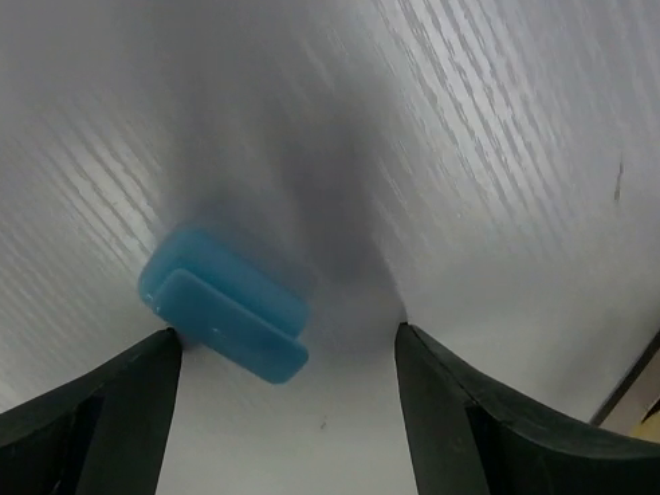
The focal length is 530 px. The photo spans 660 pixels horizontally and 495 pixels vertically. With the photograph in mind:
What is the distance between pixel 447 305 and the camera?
0.481 ft

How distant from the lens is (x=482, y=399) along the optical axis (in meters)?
0.090

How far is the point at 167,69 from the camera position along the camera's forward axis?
0.375 ft

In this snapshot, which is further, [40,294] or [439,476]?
[40,294]

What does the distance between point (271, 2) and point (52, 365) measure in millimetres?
115

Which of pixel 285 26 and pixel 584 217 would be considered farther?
pixel 584 217

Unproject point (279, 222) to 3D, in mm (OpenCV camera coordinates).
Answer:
(-13, -6, 132)

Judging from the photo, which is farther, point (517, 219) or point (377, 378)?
point (377, 378)

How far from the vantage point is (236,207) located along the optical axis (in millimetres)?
130

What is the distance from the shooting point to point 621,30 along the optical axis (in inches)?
4.62

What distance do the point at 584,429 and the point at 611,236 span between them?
7.8cm

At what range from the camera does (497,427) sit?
0.253ft

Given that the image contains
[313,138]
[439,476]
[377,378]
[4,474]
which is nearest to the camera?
[4,474]

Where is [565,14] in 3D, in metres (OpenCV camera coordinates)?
(0.050, -0.049, 0.115)

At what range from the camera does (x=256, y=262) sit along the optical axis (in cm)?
13.7

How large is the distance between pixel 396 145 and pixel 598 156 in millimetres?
49

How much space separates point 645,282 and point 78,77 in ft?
0.500

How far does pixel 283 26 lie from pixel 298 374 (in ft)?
0.308

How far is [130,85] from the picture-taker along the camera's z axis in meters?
0.115

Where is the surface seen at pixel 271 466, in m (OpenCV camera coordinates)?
(-0.019, 0.072, 0.171)

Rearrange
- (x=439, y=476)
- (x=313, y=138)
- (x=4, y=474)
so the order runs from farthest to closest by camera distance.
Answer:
1. (x=313, y=138)
2. (x=439, y=476)
3. (x=4, y=474)

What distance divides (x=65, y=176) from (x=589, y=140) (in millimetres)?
124

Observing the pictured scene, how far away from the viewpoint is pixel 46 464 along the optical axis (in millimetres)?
70
